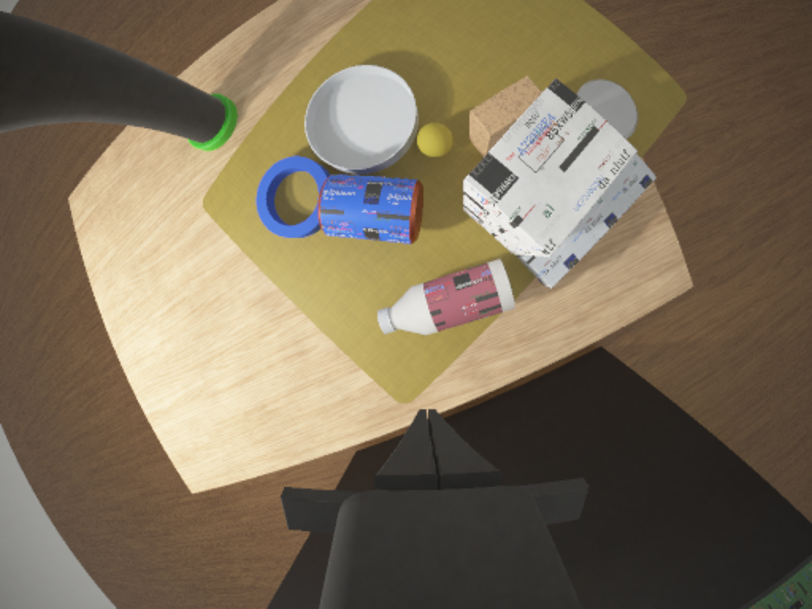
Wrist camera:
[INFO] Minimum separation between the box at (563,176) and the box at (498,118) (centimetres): 1.1cm
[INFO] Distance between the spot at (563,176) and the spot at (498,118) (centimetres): 13.5cm
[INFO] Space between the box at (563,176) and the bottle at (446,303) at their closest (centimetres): 1.7cm
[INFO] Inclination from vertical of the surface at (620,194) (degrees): 90 degrees
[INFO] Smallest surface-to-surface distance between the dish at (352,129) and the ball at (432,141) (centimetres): 0.7cm
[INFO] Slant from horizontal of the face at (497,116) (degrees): 0 degrees
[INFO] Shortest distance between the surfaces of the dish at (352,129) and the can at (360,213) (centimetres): 1.0cm
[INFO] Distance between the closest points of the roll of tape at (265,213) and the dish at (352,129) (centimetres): 0.8cm
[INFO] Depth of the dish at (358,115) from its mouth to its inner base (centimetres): 2.5cm
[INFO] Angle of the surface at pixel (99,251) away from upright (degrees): 90 degrees
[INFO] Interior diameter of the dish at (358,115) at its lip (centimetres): 14.0cm
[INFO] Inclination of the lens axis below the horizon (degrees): 78 degrees
